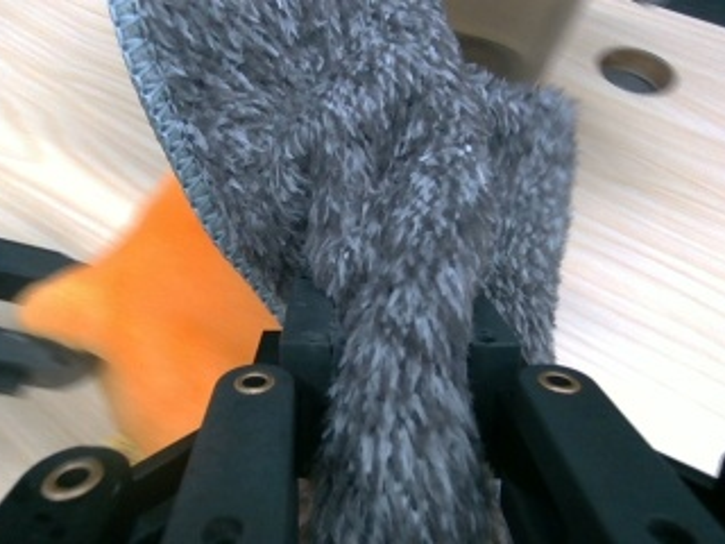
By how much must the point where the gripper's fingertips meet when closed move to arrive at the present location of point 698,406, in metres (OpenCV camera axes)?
(0.140, 0.049, 0.104)

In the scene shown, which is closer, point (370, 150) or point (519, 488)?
point (519, 488)

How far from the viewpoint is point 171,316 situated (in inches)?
4.27

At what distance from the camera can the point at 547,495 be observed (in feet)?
0.207

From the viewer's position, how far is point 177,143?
0.309 ft

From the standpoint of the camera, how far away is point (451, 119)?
0.314 feet

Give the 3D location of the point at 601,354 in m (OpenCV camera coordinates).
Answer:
(0.107, 0.037, 0.225)

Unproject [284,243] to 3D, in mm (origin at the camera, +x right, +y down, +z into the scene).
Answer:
(-16, -6, 99)

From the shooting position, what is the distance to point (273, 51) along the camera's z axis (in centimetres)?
10.3

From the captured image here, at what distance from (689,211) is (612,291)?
0.074m

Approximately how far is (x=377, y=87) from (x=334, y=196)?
25 millimetres

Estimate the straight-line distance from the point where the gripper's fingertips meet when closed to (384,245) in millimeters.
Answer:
30

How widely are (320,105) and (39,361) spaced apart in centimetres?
9.3

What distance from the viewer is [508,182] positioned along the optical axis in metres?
0.129

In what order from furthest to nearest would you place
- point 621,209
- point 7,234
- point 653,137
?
point 653,137 → point 621,209 → point 7,234

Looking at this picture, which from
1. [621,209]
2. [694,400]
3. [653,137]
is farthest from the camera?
[653,137]

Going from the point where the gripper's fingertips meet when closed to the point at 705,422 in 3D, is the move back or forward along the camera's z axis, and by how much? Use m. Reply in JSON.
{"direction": "forward", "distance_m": 0.100}

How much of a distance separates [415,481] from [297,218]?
0.055 m

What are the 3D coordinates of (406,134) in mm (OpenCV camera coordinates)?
(8, -27, 96)

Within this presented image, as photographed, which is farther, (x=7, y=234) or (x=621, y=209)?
(x=621, y=209)

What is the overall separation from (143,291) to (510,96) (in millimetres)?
107

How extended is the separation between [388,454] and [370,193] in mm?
47

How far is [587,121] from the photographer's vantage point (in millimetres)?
303

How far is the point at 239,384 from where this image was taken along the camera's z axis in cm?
7.2

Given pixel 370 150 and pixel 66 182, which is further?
pixel 66 182

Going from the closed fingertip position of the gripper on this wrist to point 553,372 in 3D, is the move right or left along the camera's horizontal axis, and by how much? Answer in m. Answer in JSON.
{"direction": "right", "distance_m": 0.026}

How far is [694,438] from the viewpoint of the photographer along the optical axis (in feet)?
0.685
